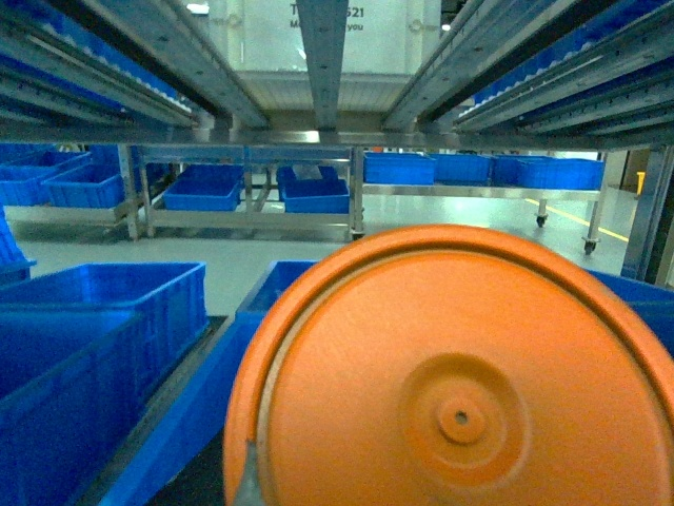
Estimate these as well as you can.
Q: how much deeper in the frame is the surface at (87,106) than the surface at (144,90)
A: 9.9 centimeters
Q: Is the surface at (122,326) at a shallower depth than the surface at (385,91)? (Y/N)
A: Y
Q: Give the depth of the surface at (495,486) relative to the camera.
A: 9.5 centimeters
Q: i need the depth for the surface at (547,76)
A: 53.0 centimeters
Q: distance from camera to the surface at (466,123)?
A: 81.6 centimeters
